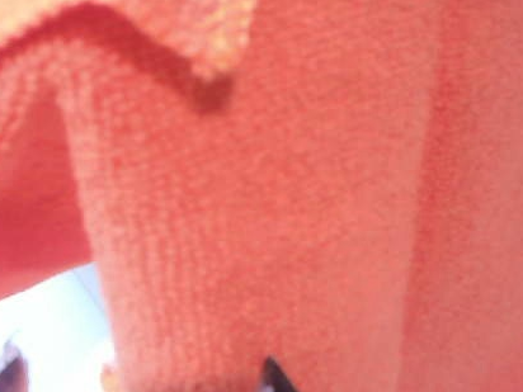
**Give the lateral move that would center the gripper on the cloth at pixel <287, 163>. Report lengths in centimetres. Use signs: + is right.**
2.4

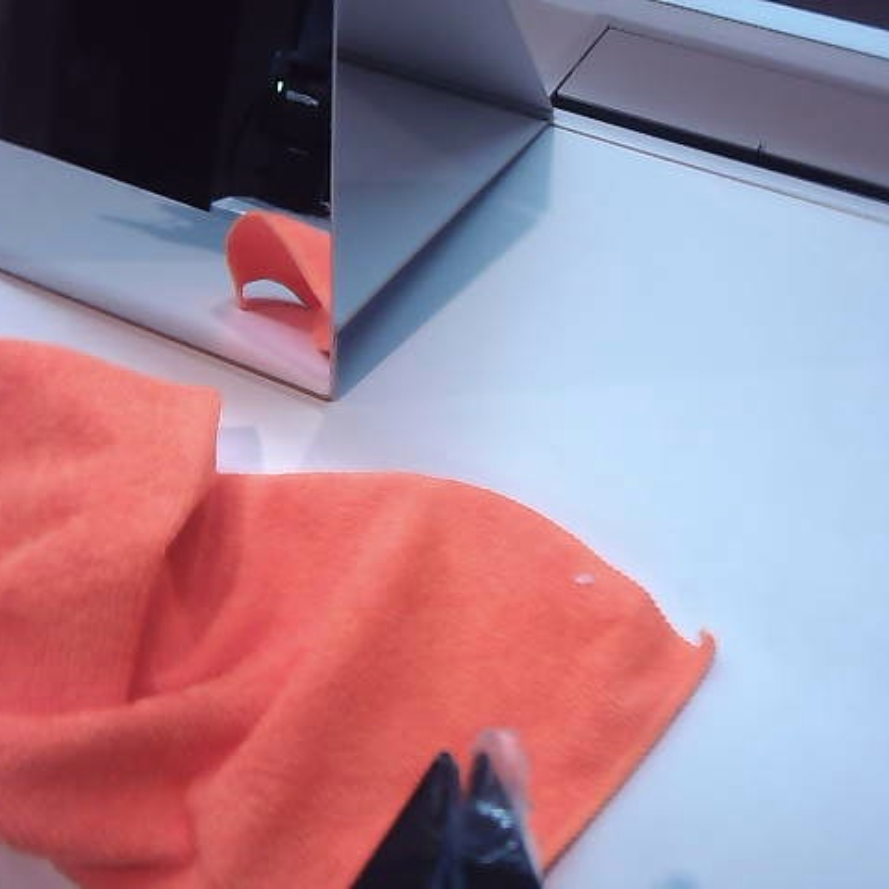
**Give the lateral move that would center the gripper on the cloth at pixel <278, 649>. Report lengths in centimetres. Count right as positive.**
-7.9

